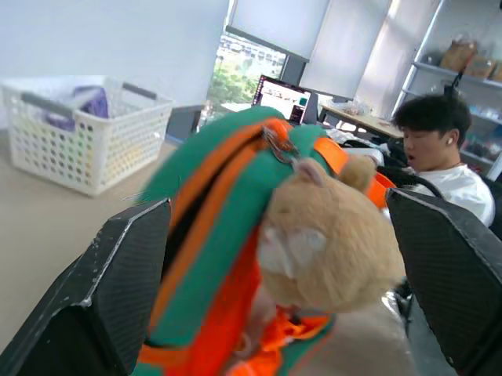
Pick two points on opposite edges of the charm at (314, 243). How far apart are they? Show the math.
Physical size ≈ 7.7 cm
Edges: (266, 211), (386, 292)
Apparent size = √((386 − 266)² + (292 − 211)²) = 145 px
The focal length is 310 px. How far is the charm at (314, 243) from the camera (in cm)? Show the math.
Depth = focal length × physical size / apparent size = 310 × 7.7 / 145 = 16.5 cm
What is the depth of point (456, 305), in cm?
6.8
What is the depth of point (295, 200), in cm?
16.4
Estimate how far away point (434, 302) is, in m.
0.08
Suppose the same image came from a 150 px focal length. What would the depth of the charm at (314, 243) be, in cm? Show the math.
Depth = focal length × physical size / apparent size = 150 × 7.7 / 145 = 8.0 cm
